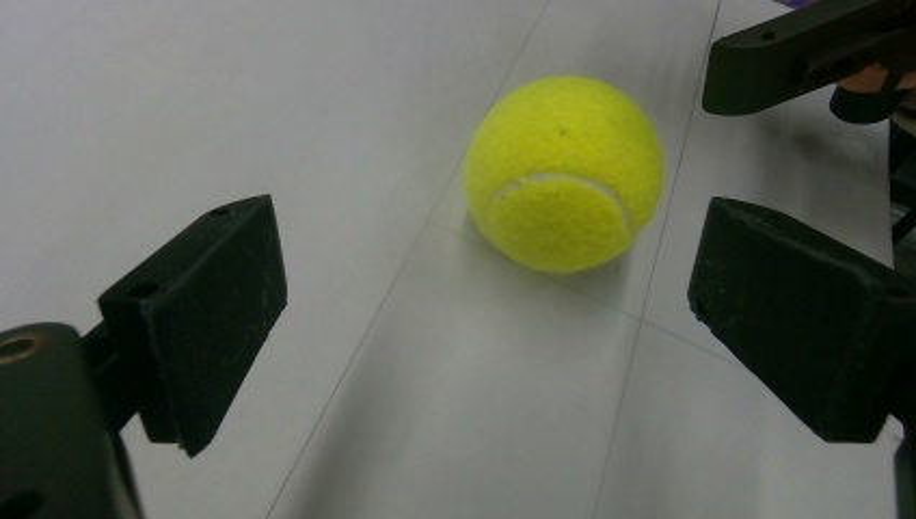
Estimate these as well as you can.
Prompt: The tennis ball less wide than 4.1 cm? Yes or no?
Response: No.

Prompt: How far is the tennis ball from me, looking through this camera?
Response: About 13.5 cm.

